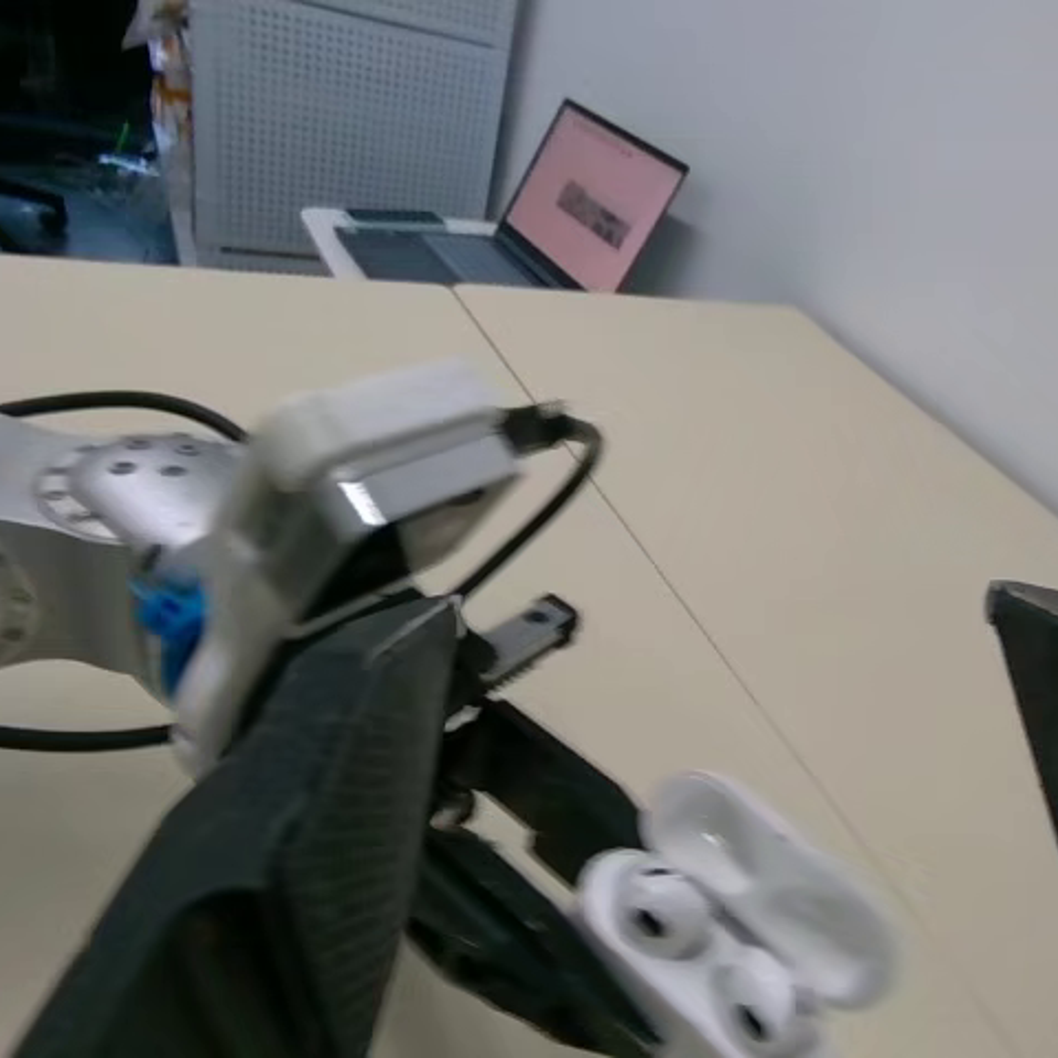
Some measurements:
> Planning a pinch grasp on the earbud at (x=666, y=915): how wide is it? No need to be exact.
I'd estimate 18 millimetres.
> Camera distance of the earbud at (x=666, y=915)? No need to be exact.
Roughly 156 millimetres.
